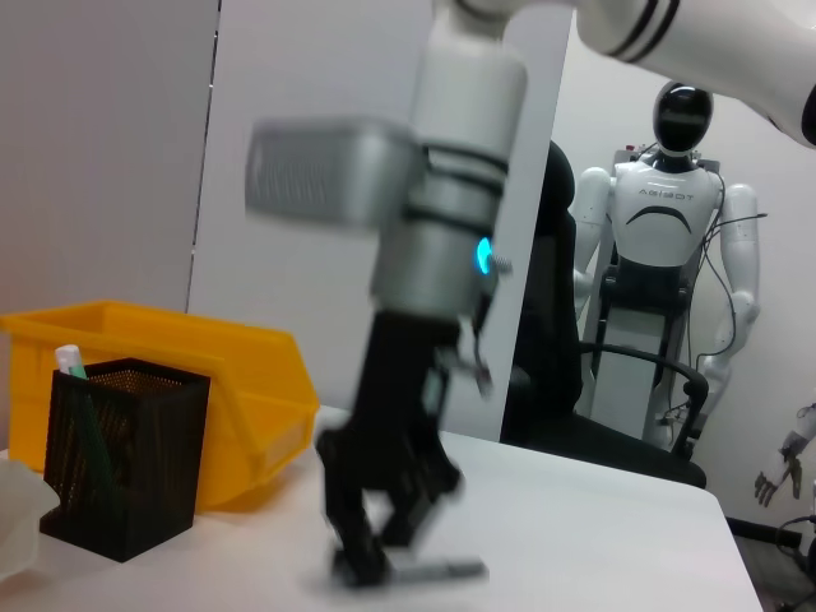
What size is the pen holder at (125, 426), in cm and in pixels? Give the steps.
Actual size ≈ 13.8 cm
Edge pixels: (111, 558), (133, 360)
Size in the image = √((133 − 111)² + (558 − 360)²) = 199 px
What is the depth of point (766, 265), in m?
2.62
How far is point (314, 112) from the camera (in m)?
0.90
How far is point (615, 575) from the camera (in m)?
0.57
